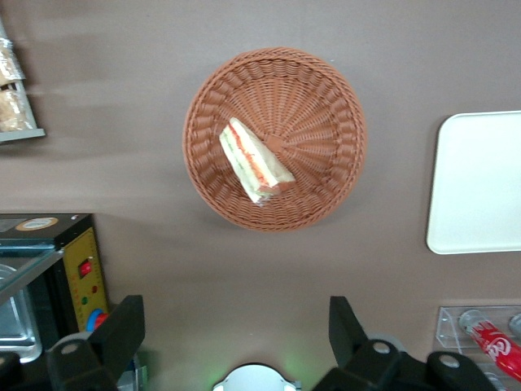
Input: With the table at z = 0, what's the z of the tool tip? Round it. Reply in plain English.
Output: The tool tip's height over the table is 0.42 meters.
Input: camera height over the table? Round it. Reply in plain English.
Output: The lens's height over the table is 0.56 meters.
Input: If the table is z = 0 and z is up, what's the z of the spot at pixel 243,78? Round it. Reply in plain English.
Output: The spot at pixel 243,78 is 0.03 meters above the table.
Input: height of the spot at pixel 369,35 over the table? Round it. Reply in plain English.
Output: Relative to the table, the height of the spot at pixel 369,35 is 0.00 meters.
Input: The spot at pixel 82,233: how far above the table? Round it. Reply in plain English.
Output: Measured up from the table, the spot at pixel 82,233 is at 0.05 meters.
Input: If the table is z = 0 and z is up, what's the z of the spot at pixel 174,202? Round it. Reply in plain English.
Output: Relative to the table, the height of the spot at pixel 174,202 is 0.00 meters.
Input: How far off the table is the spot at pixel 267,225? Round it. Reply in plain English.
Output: The spot at pixel 267,225 is 0.05 meters above the table.
